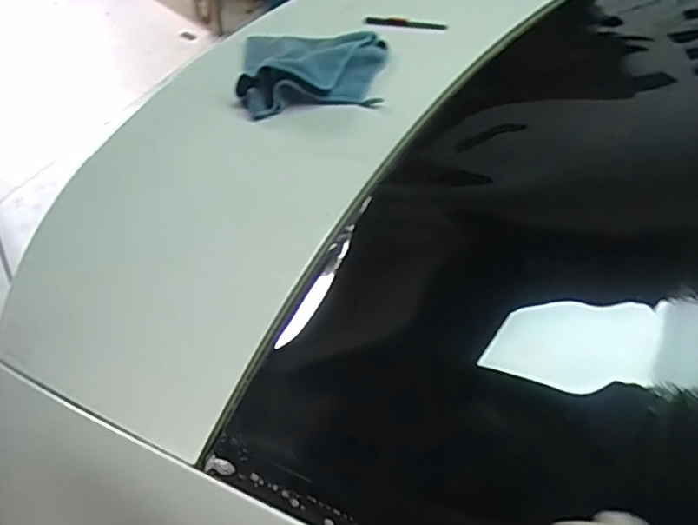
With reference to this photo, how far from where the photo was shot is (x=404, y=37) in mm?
778

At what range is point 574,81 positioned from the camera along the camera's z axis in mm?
1032

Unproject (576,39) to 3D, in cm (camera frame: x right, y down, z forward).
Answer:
(40.6, -39.7, 98.0)

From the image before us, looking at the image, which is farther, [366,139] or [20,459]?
[366,139]

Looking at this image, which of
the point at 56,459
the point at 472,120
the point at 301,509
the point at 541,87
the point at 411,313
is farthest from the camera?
the point at 411,313

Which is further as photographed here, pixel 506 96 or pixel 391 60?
pixel 506 96

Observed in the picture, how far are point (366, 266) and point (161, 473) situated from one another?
2.222 ft

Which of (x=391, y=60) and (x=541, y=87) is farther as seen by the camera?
(x=541, y=87)

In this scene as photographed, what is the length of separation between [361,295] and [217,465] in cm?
73.9

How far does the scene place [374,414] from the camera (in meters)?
1.224

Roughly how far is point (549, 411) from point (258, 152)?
0.865 meters

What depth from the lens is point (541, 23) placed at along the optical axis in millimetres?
879

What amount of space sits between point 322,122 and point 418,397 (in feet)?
2.389

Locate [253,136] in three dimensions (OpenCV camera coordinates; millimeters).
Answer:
(-123, -163, 713)

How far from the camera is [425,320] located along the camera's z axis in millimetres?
1197

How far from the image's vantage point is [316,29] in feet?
3.317

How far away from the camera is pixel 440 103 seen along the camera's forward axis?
0.720 meters

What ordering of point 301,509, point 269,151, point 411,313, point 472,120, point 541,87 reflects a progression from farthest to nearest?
1. point 411,313
2. point 541,87
3. point 472,120
4. point 269,151
5. point 301,509

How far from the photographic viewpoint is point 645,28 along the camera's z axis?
3.431 feet

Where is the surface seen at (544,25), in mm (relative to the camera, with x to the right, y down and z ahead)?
(316, -381, 887)

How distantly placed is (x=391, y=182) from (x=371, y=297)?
1.056 ft

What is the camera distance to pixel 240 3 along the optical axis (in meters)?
2.567

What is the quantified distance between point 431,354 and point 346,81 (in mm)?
687
